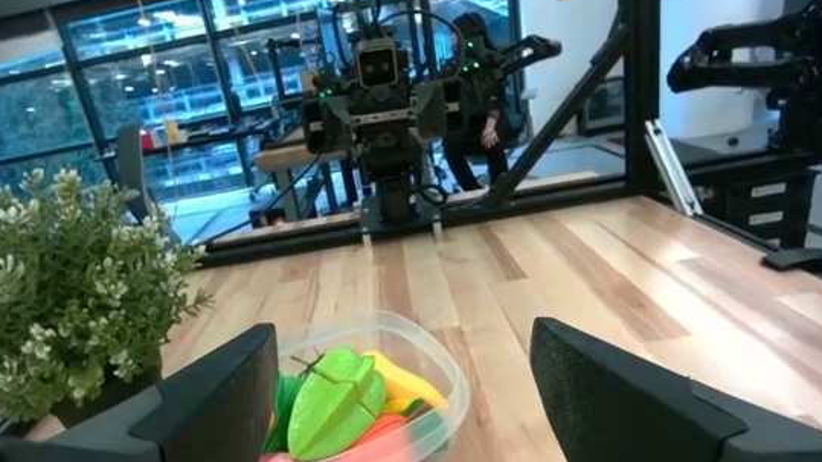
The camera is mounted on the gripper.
Does the produce at 339,403 measure less than 2 centimetres from side to side?
(A) No
(B) Yes
A
Give me the depth of the produce at 339,403.
(A) 14.1 centimetres
(B) 29.6 centimetres
(C) 42.9 centimetres
(D) 20.5 centimetres
B
